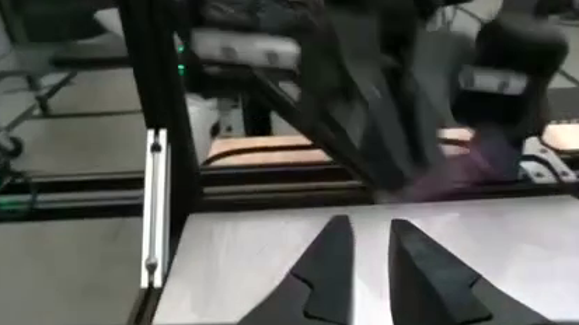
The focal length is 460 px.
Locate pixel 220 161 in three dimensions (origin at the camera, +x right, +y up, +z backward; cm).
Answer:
(-8.6, 0.1, -59.0)

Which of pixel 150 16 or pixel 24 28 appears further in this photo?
pixel 24 28

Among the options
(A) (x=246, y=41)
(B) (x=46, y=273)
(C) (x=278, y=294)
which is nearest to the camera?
(C) (x=278, y=294)

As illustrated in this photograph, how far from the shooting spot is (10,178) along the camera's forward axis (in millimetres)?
565

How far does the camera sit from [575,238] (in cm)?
43.3

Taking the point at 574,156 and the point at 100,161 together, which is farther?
the point at 100,161

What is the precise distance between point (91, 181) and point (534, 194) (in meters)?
0.524

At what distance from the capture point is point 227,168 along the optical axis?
56.6 centimetres

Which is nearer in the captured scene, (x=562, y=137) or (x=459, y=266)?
(x=459, y=266)

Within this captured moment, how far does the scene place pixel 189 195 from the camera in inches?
19.98

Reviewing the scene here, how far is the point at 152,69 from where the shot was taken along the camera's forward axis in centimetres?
43.3

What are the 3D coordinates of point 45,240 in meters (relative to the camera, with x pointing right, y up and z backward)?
(-0.975, -0.313, -1.908)

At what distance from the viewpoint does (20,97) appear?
3.031 meters

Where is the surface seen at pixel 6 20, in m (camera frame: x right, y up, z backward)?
(-1.561, 0.790, -2.641)

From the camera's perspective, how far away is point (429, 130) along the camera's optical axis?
7.99 inches

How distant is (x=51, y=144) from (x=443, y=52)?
8.585 feet

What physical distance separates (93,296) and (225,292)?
136.7 cm

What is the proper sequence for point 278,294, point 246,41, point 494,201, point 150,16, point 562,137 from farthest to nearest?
1. point 562,137
2. point 494,201
3. point 150,16
4. point 246,41
5. point 278,294

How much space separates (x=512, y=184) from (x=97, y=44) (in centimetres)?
262.8

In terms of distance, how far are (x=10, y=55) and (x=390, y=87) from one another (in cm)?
298.4

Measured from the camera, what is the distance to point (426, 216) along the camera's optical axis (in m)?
0.484

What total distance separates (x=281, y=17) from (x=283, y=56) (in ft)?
0.066

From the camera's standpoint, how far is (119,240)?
187.5cm
